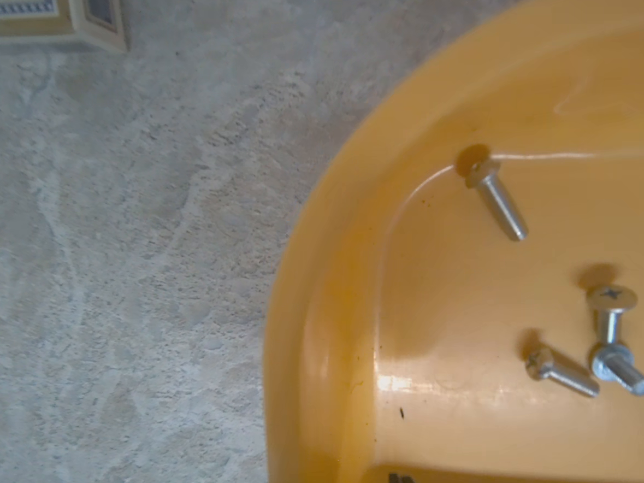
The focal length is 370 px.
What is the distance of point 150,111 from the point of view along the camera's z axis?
115 mm

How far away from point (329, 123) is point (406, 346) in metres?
0.068

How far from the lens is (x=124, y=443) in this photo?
0.145 metres

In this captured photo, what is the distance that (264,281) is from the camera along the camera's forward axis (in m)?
0.121

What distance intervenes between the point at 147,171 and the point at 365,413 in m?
0.099

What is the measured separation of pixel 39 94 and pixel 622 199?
0.556ft

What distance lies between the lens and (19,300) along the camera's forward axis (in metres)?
0.137

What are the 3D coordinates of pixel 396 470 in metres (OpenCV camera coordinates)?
(0.027, 0.077, 0.122)

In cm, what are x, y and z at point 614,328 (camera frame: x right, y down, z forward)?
(8.6, 2.4, 10.0)

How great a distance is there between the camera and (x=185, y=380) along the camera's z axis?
13.4cm

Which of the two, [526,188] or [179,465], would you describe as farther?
[179,465]

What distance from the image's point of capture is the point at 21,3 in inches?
3.77

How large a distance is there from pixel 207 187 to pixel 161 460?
0.105 m

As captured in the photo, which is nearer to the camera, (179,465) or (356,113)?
(356,113)

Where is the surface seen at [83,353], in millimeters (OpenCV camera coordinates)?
(-87, 39, 138)

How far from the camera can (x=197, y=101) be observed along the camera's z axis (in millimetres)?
112

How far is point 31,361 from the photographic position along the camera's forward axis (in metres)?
0.142

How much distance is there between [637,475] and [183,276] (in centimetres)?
16.6

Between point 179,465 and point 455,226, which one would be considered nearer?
point 455,226

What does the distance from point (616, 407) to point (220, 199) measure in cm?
14.1

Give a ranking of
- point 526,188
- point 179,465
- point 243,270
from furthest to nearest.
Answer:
point 179,465 > point 243,270 > point 526,188

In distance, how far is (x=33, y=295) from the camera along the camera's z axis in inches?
5.33

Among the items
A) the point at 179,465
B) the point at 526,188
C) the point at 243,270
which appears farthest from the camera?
the point at 179,465
